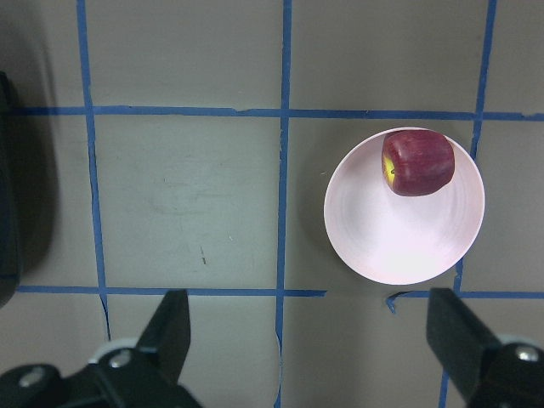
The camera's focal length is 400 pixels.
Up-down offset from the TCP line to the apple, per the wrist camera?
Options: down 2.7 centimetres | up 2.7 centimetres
up 2.7 centimetres
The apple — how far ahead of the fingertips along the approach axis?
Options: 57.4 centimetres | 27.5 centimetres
27.5 centimetres
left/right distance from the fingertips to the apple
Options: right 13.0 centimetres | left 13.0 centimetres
right 13.0 centimetres
